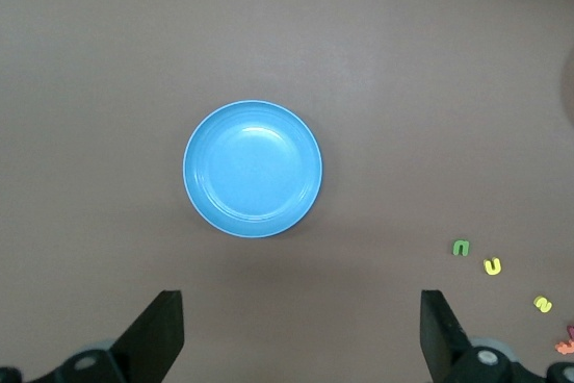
* **the blue plate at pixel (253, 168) ahead of fingertips along the approach axis:** 433 mm.
* **lateral move to align with the blue plate:** 102 mm to the left.
